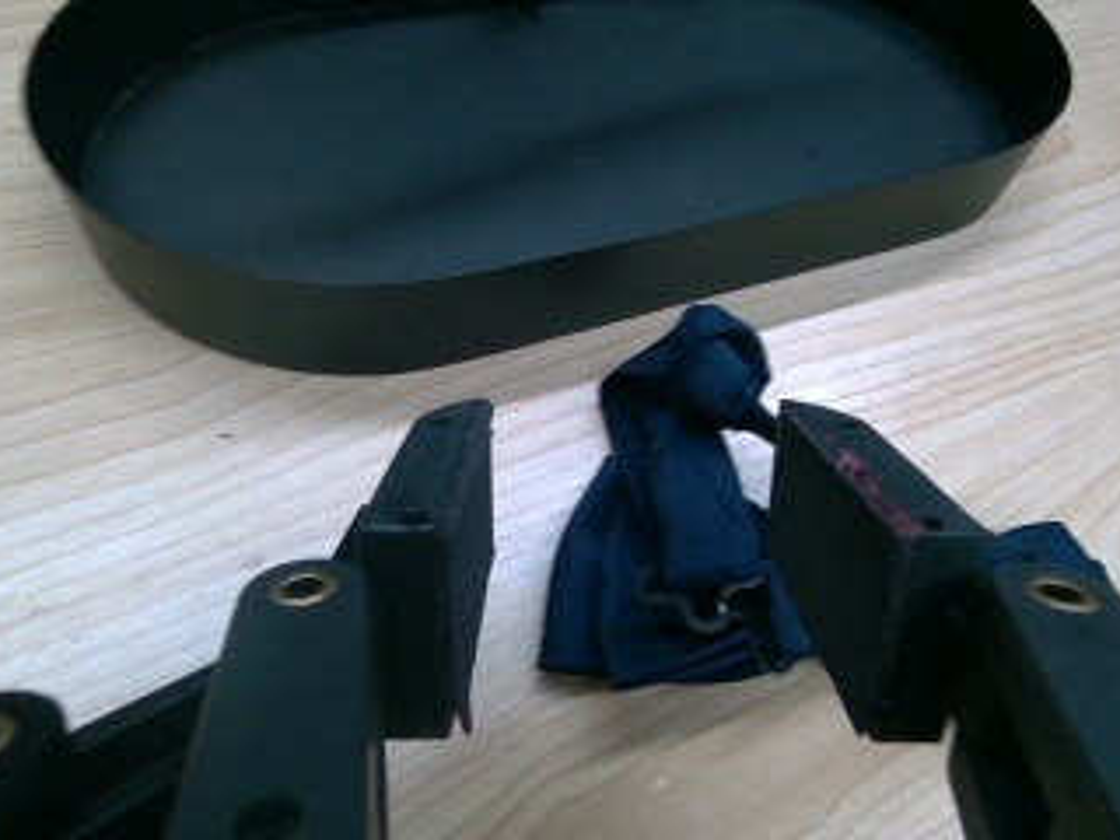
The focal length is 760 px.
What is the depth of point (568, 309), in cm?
17.8
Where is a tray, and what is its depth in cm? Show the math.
Position in the image: (397, 187)
Opposite edges: (68, 187), (1002, 187)
Span in the image = 1002 - 68 = 934 px
Real span ≈ 25.2 cm
Distance from the camera = focal length * real span / span in the image = 760 * 25.2 / 934 = 20.5 cm
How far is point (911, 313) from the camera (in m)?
0.20
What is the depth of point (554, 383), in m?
0.18
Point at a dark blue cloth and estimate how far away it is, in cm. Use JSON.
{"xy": [670, 607], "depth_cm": 13.2}
